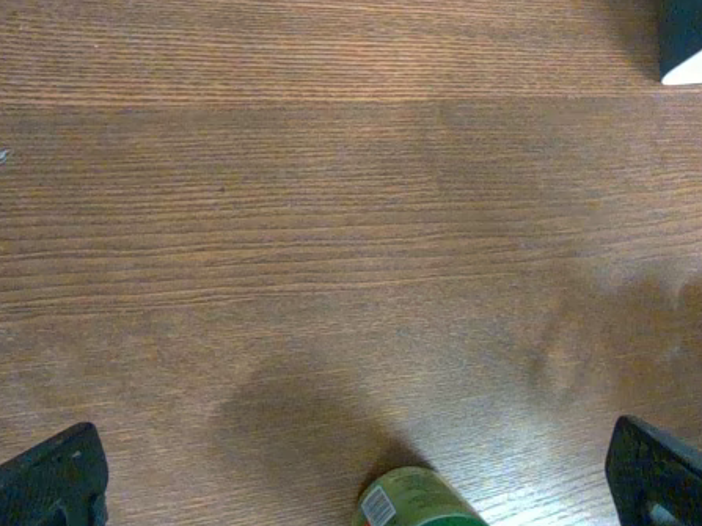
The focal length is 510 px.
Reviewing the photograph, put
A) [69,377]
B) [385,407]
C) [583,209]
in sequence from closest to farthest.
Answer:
[69,377]
[385,407]
[583,209]

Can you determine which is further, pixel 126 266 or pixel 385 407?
pixel 385 407

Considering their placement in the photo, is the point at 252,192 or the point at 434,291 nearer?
the point at 252,192

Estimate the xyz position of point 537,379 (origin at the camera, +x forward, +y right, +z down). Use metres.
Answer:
(0.313, 0.116, 0.072)

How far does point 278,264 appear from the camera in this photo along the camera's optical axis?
278 mm

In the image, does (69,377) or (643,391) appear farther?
(643,391)

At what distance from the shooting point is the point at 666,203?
1.086ft

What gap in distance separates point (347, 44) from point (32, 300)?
21.2 cm

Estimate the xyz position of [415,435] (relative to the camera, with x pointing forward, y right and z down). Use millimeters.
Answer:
(297, 38, 101)

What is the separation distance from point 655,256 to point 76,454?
0.349 metres

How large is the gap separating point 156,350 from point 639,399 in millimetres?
301

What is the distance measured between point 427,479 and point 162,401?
14.9cm

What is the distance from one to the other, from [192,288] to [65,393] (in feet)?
0.267

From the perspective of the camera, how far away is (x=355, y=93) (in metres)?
0.286

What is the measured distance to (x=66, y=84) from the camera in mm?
255

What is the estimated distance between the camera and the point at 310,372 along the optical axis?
28.3 centimetres

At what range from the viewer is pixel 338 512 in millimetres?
288

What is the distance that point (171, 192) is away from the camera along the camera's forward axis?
26.6 centimetres

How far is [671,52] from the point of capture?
311mm

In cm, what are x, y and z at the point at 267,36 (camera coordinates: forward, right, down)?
(27.5, -4.5, -12.2)

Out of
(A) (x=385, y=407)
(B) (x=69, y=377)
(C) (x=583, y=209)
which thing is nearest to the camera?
(B) (x=69, y=377)

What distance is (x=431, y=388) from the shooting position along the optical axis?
11.73 inches

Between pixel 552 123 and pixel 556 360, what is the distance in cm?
14.7
